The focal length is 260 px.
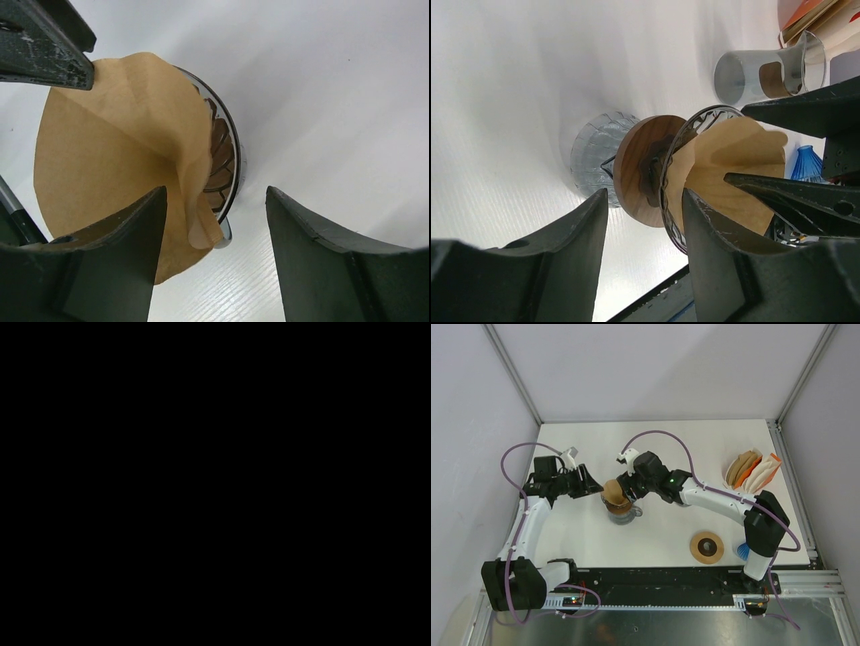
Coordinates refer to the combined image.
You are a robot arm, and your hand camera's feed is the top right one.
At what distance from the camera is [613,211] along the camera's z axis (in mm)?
328

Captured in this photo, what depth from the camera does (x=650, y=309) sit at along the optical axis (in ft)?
1.250

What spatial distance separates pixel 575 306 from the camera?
8.2 cm

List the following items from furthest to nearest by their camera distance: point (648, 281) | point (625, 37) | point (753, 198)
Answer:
point (648, 281), point (625, 37), point (753, 198)

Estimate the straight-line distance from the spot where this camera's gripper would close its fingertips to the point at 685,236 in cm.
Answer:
3.3

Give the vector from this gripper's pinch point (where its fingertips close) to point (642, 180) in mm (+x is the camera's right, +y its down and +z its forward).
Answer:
(-2, -4, 58)

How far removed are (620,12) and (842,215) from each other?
0.970 ft

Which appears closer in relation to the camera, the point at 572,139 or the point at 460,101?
the point at 460,101

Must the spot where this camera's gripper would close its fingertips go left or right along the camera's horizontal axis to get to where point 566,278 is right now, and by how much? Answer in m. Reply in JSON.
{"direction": "left", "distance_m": 0.021}

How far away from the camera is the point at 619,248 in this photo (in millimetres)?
339

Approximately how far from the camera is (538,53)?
25.6 centimetres

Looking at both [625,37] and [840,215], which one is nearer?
[840,215]

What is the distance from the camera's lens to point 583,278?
9.3 centimetres

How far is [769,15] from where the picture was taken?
487 mm

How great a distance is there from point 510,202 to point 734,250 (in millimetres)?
248

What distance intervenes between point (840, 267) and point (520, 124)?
27.1 cm

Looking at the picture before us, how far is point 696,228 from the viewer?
10.4 cm

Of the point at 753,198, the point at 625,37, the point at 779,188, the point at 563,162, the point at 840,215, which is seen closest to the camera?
the point at 840,215

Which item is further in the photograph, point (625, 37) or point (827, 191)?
point (625, 37)

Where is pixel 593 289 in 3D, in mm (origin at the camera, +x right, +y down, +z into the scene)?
(-23, 53, 109)

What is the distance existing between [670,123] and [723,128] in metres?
0.052

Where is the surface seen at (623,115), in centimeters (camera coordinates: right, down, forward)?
(-3.0, -5.8, 31.7)

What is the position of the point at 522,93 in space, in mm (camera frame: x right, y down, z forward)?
(-122, -67, 251)

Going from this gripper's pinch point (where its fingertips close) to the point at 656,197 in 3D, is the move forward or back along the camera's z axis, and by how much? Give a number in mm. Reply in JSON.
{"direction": "forward", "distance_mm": 62}

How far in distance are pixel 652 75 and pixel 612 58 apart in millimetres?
60

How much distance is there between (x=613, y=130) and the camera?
302 millimetres

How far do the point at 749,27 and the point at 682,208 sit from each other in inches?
17.08
